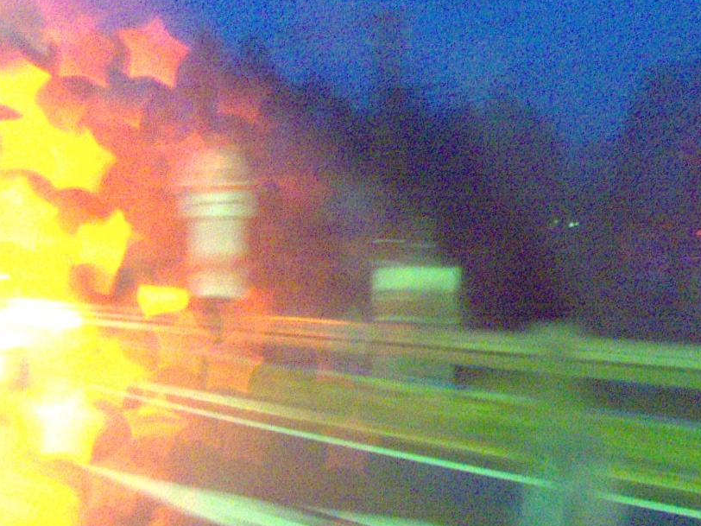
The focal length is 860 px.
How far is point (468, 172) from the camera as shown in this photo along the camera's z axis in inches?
1006

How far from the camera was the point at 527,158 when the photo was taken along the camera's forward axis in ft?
80.0

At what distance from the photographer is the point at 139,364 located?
431 inches

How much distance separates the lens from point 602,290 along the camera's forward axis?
2205 cm

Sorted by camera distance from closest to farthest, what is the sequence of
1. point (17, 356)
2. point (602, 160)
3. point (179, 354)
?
point (17, 356), point (179, 354), point (602, 160)

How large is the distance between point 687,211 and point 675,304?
213cm

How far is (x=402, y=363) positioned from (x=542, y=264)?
18717 mm

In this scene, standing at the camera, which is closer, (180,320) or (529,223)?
(180,320)

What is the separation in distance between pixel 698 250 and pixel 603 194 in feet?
11.9

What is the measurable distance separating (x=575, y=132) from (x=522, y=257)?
415 centimetres

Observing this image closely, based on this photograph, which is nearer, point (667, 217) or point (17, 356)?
point (17, 356)

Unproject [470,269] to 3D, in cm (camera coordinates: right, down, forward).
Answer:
(345, 18, 2427)

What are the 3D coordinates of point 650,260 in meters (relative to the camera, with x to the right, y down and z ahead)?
(8.69, -0.08, 24.29)

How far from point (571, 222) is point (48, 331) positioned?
17.5m

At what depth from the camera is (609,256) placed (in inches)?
901

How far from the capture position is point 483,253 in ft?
78.1

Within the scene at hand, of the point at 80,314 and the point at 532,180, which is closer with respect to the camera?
the point at 80,314

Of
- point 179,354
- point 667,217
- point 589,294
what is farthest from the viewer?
point 589,294

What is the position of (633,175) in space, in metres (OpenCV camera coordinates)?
(7.38, -2.21, 21.86)

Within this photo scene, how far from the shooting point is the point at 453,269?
78.1ft

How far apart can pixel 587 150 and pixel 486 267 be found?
4.27m

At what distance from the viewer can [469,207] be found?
942 inches

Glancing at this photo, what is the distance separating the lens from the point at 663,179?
20.6 m
